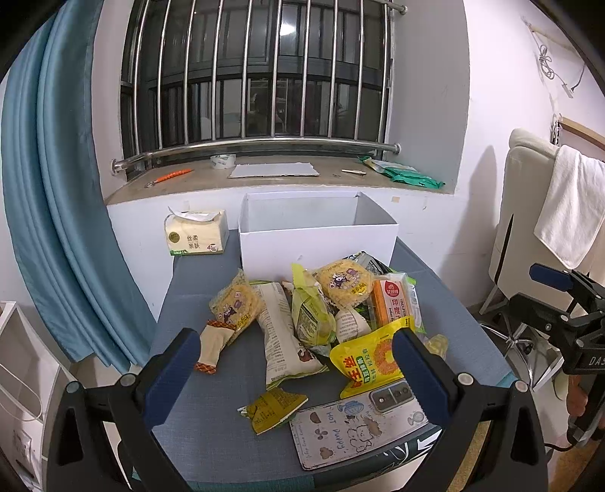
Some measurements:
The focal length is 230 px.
1. Distance, the blue-grey worktop at (212,416) to the open white box at (318,242)?
about 11.8 inches
2. Ranking the blue-grey worktop at (212,416) and pixel (206,385) by distance from the camera, which comes out farther?
pixel (206,385)
3. nearer the camera? the tissue pack at (197,232) or the open white box at (318,242)
the open white box
4. Distance of pixel (456,217) from the lens?
about 29.6 inches
5. Is the camera closer to pixel (201,160) than to pixel (435,93)?
no
